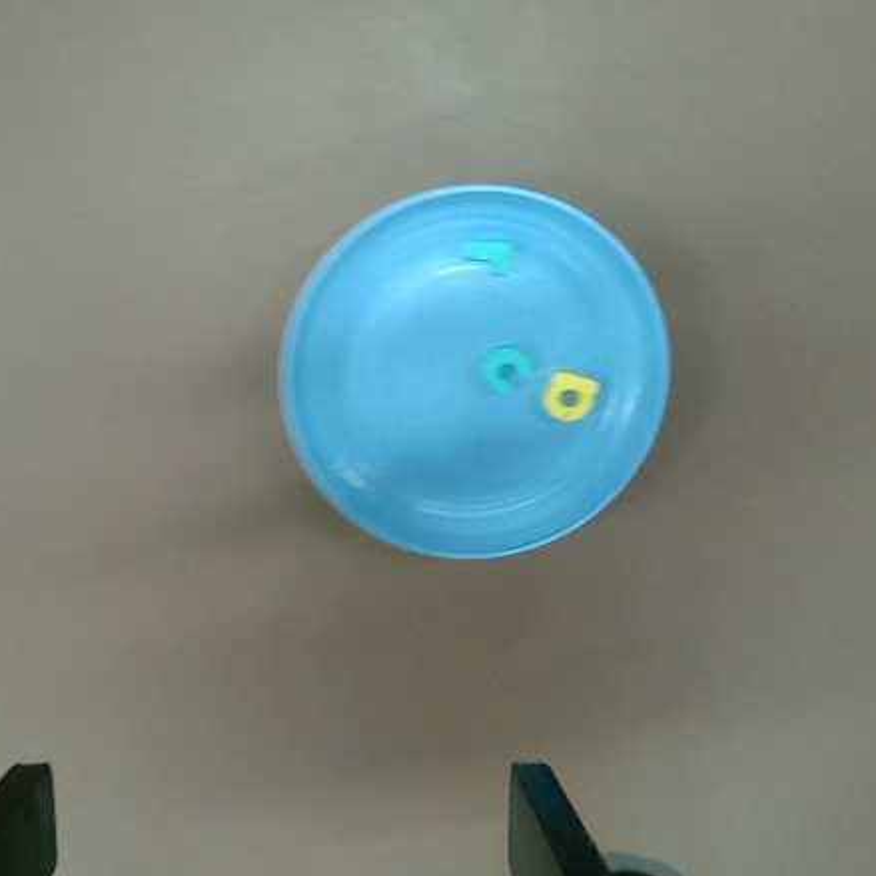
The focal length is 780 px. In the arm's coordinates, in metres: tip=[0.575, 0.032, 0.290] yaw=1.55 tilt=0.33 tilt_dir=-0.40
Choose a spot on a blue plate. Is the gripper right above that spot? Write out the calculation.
Blue plate: at (475, 368)
Going straight down, the gripper lands at: (377, 402)
Gap right in the image ≈ 0.053 m
Gap up in the image ≈ 0.019 m
Image right, in the arm's axes = (cos(yaw), sin(yaw)) = (cos(1.55), sin(1.55)) = (0.021, 1.000)
Image up, in the arm's axes = (-sin(yaw), cos(yaw)) = (-1.000, 0.021)
Move = gap right × image right + gap up × image up = 0.053 × (0.021, 1.000) + 0.019 × (-1.000, 0.021) = (-0.018, 0.053) m
New position = tip + move = (0.575, 0.032) + (-0.018, 0.053) = (0.557, 0.085) m
Distance to move = √((-0.018)² + 0.053²) = 0.056 m
Lined up (within 0.02 m)? 0.056 ≥ 0.02, so no
